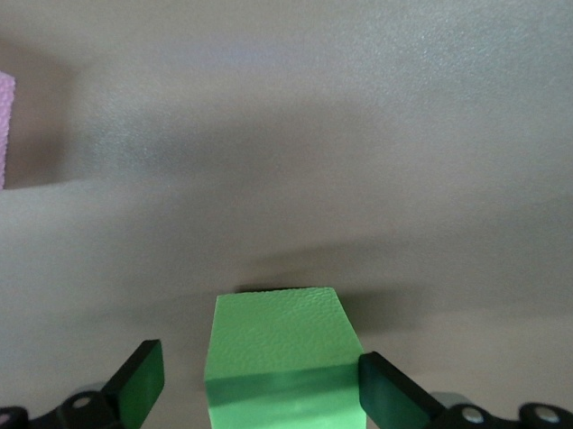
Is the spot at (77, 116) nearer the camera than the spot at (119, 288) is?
yes

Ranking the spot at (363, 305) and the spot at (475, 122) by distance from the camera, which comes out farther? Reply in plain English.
Between the spot at (363, 305) and the spot at (475, 122), the more distant from the lens is the spot at (363, 305).

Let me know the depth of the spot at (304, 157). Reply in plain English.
The depth at the spot at (304, 157) is 16.5cm.

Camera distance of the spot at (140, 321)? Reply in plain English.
The distance from the camera to the spot at (140, 321) is 20.1cm.

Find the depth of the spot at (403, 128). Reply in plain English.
The range from the camera to the spot at (403, 128) is 15.7cm.

